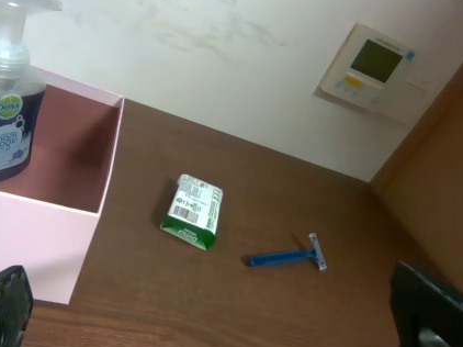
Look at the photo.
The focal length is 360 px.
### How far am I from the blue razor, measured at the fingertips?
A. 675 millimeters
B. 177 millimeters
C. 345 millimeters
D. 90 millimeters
C

